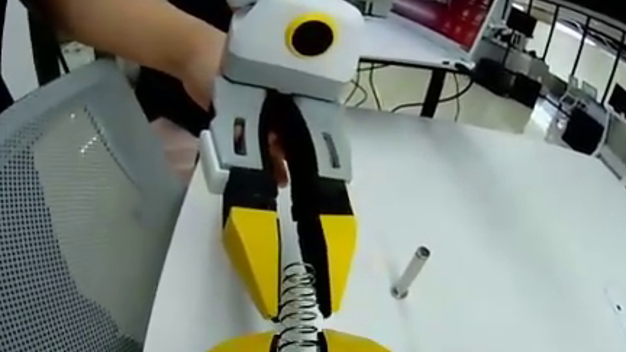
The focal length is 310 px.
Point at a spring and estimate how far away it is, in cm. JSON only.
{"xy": [299, 346], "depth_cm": 11.7}
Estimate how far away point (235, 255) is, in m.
0.13
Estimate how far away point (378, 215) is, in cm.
33.5
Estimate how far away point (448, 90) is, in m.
3.42
